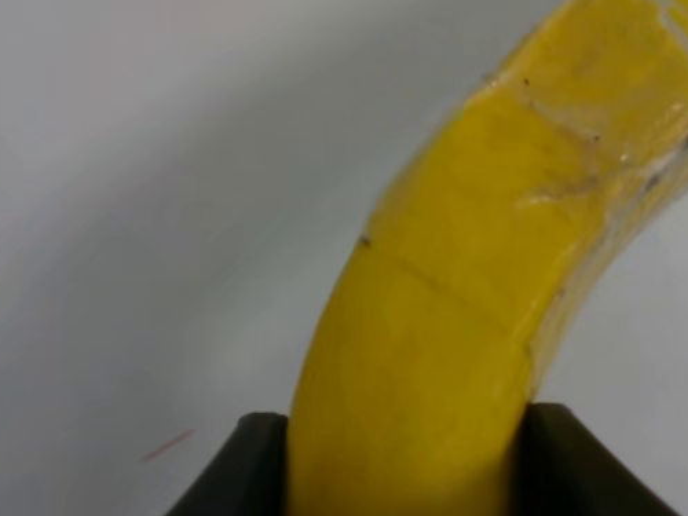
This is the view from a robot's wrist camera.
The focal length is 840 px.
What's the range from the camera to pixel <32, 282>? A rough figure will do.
21 centimetres from the camera.
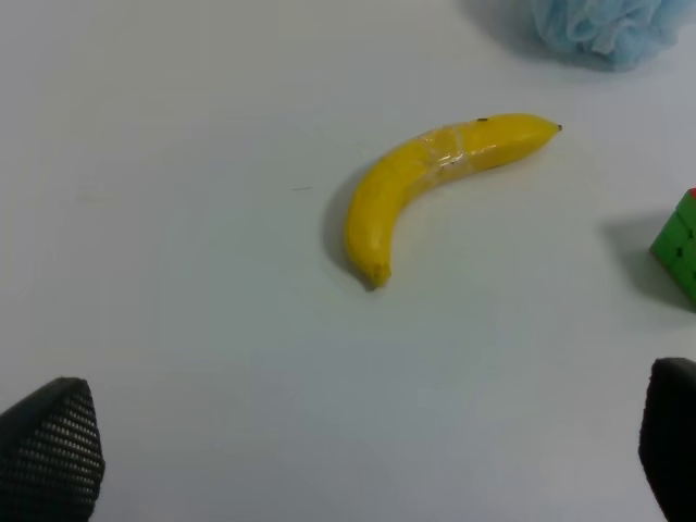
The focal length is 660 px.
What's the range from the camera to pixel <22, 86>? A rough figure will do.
50 centimetres from the camera.
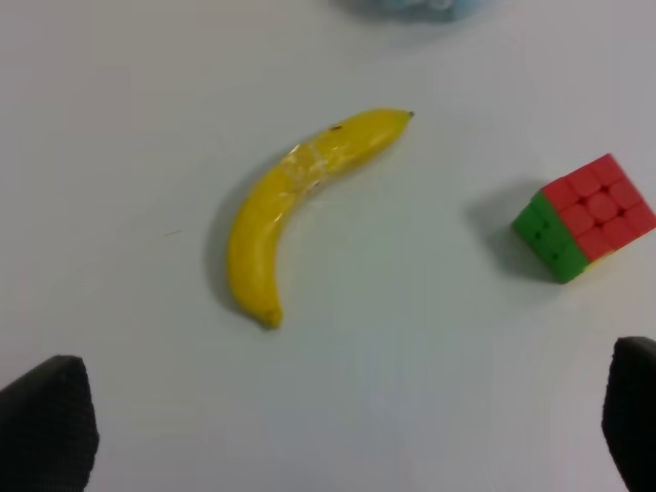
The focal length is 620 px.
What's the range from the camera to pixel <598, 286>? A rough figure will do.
44 centimetres from the camera.
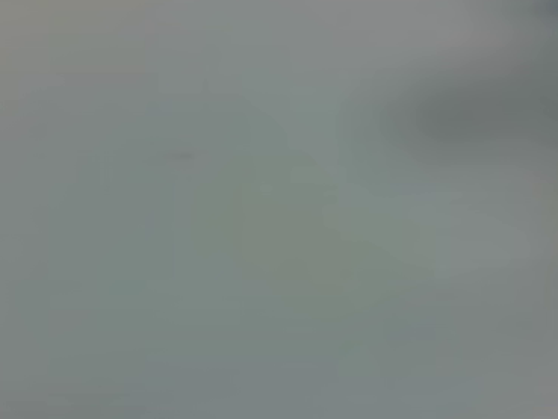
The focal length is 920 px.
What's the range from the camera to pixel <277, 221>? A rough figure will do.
44 centimetres from the camera.
